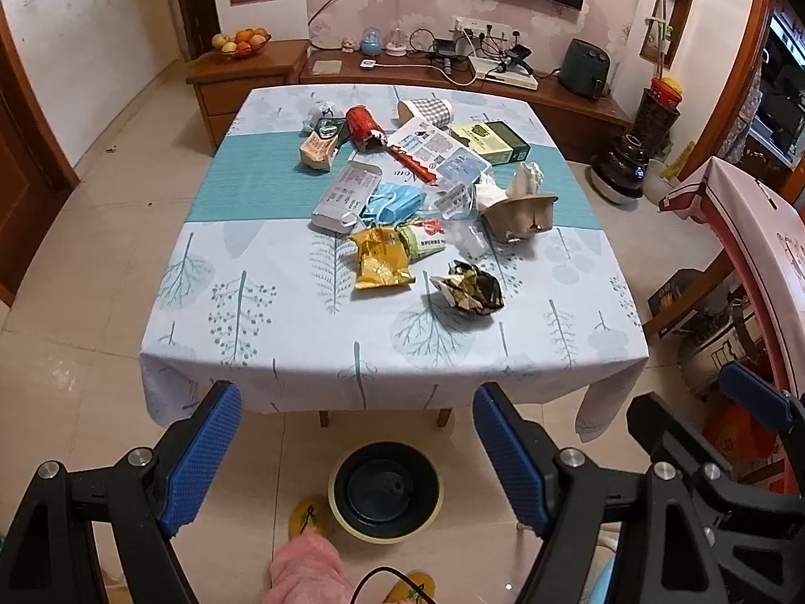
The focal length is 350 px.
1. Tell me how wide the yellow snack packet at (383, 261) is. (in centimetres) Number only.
6.1
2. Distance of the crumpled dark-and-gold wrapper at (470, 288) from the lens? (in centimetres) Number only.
36.6
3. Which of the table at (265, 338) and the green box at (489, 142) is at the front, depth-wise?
table
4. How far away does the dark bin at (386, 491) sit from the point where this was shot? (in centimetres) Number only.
81.8
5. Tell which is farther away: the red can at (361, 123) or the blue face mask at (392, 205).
red can
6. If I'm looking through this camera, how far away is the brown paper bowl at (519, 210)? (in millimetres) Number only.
405
